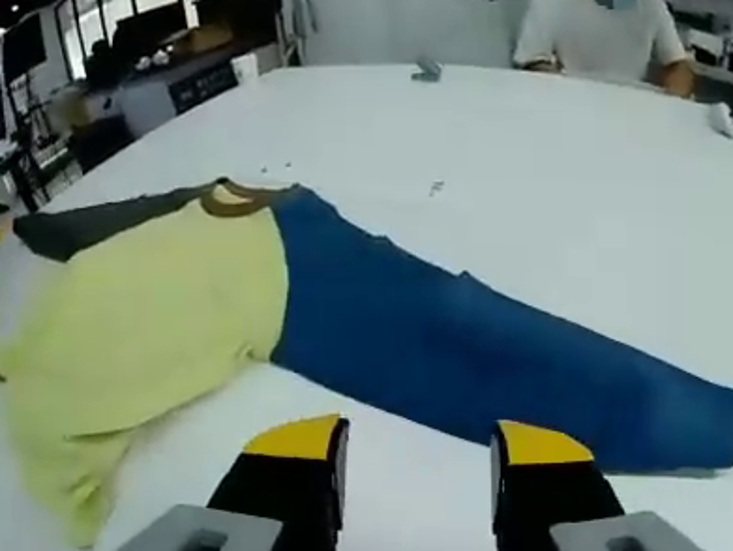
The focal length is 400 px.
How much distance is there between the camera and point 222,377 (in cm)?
25.2

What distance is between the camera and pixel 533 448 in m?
0.088

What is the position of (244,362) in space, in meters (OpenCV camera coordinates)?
(-0.088, 0.063, 0.271)

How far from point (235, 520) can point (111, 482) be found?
0.201 m

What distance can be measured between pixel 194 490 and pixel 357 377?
13.4cm

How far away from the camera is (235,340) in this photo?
0.895 feet

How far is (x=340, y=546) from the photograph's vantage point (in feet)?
0.607

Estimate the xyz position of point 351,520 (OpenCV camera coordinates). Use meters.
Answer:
(-0.012, 0.142, 0.198)

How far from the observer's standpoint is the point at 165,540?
0.053 meters

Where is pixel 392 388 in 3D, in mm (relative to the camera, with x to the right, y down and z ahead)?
(17, 77, 261)

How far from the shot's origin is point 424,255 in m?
0.375

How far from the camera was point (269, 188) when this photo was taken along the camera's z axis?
17.19 inches

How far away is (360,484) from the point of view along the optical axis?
0.216 meters

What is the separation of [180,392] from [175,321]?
5.8cm

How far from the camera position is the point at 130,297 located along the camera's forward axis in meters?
0.280

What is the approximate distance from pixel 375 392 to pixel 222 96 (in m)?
0.639
